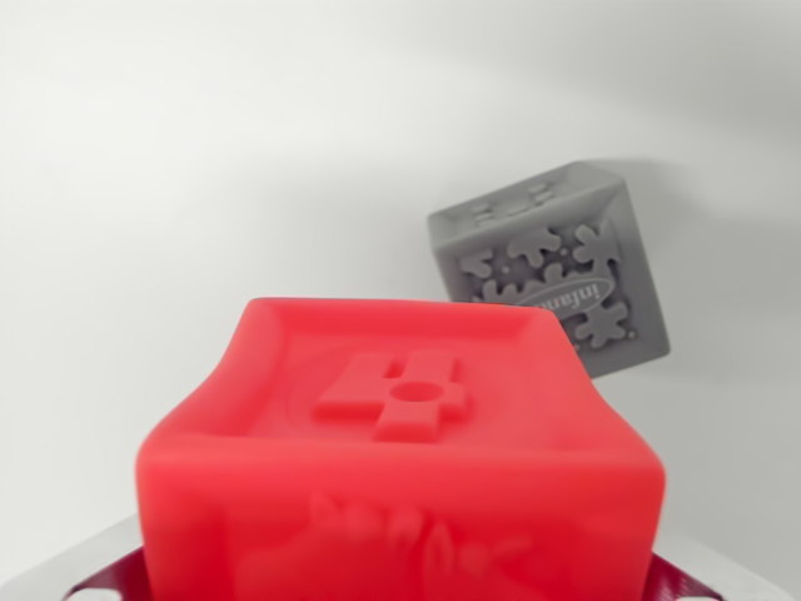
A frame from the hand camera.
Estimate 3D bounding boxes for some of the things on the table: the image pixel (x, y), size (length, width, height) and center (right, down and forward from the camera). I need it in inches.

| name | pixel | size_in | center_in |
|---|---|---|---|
| gray toy block | [566, 242] | [2.2, 2.2, 2.0] | [1.8, -0.3, 8.0] |

